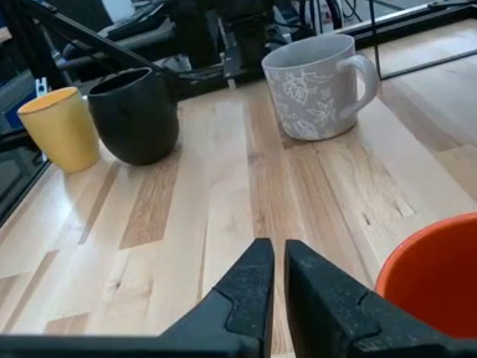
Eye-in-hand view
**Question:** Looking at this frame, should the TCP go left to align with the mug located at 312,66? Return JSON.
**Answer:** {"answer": false}

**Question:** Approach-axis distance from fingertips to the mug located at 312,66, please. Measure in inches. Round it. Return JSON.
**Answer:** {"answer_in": 13}

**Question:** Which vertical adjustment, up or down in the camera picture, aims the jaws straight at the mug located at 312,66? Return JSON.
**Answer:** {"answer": "up"}

